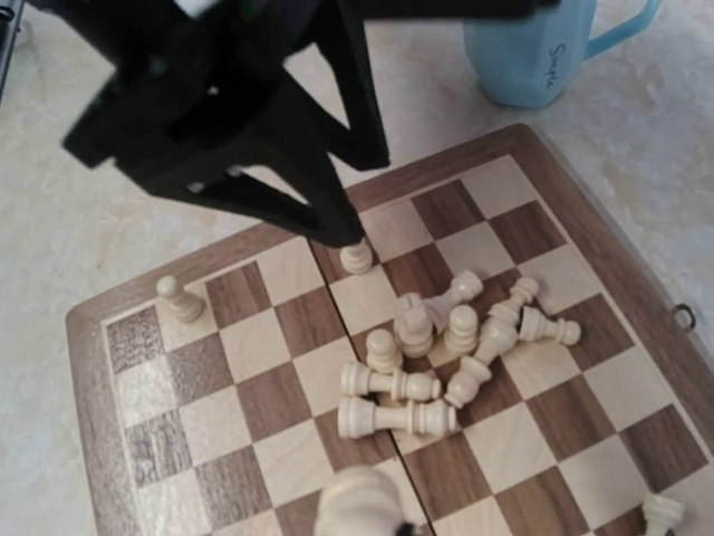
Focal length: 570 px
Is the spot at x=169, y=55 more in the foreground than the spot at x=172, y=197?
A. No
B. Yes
B.
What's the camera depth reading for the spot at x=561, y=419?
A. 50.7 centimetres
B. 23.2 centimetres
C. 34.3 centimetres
B.
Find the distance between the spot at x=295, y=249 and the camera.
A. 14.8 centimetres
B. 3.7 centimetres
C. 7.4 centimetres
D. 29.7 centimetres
D.
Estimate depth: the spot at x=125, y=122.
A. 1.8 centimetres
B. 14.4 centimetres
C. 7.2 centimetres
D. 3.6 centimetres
B.
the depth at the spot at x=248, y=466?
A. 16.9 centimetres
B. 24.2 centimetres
B.
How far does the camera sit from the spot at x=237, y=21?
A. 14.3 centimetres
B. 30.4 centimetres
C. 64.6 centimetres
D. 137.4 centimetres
A.
